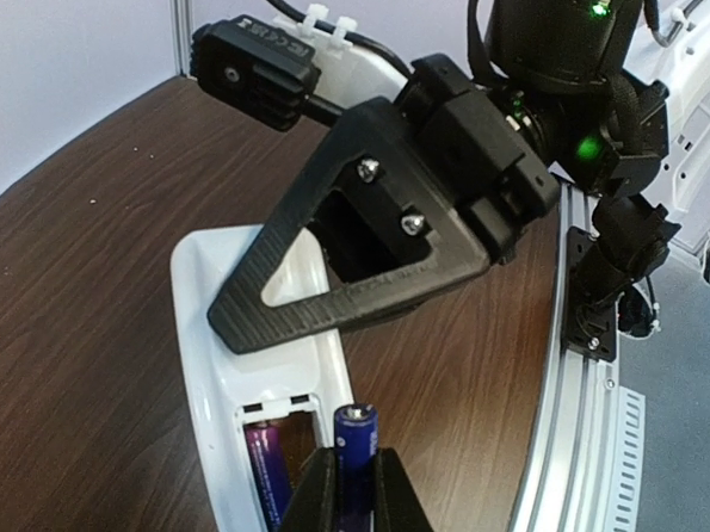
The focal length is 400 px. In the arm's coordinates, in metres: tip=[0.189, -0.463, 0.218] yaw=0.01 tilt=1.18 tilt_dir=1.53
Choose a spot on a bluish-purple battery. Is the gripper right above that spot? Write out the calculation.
Bluish-purple battery: at (355, 421)
Spot straight below the gripper: (354, 465)
Gap right in the image: about -0.003 m
Gap up in the image: about 0.004 m
Image right, in the arm's axes = (cos(yaw), sin(yaw)) = (cos(0.01), sin(0.01)) = (1.000, 0.010)
Image up, in the arm's axes = (-sin(yaw), cos(yaw)) = (-0.010, 1.000)
Move = gap right * image right + gap up * image up = -0.003 * (1.000, 0.010) + 0.004 * (-0.010, 1.000) = (-0.003, 0.004) m
Goal = tip + move = (0.189, -0.463) + (-0.003, 0.004) = (0.186, -0.459) m
Distance to move = sqrt((-0.003)^2 + 0.004^2) = 0.005 m
Lined up (within 0.02 m)? 0.005 < 0.02, so yes
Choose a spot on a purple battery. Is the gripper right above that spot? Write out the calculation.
Purple battery: at (264, 449)
Spot straight below the gripper: (354, 465)
Gap right in the image: about -0.024 m
Gap up in the image: about 0.004 m
Image right, in the arm's axes = (cos(yaw), sin(yaw)) = (cos(0.01), sin(0.01)) = (1.000, 0.010)
Image up, in the arm's axes = (-sin(yaw), cos(yaw)) = (-0.010, 1.000)
Move = gap right * image right + gap up * image up = -0.024 * (1.000, 0.010) + 0.004 * (-0.010, 1.000) = (-0.024, 0.004) m
Goal = tip + move = (0.189, -0.463) + (-0.024, 0.004) = (0.165, -0.459) m
Distance to move = sqrt((-0.024)^2 + 0.004^2) = 0.024 m
Lined up (within 0.02 m)? 0.024 >= 0.02, so no
